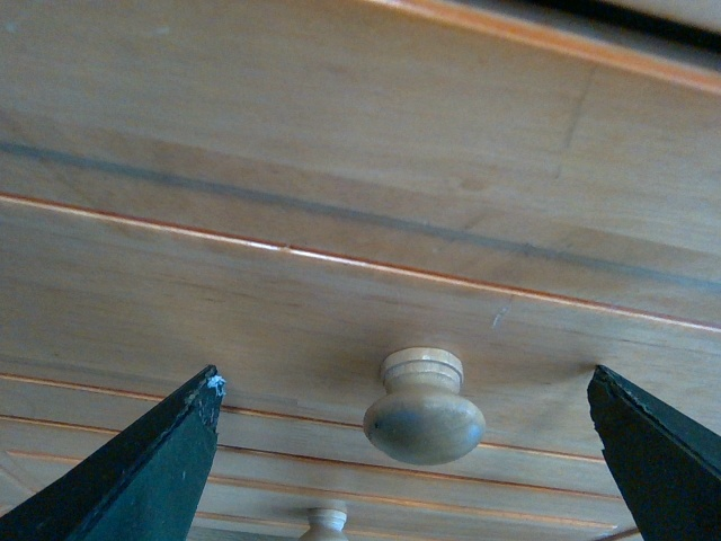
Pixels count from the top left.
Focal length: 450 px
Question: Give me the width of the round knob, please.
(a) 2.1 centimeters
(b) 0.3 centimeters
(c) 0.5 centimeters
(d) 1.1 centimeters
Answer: a

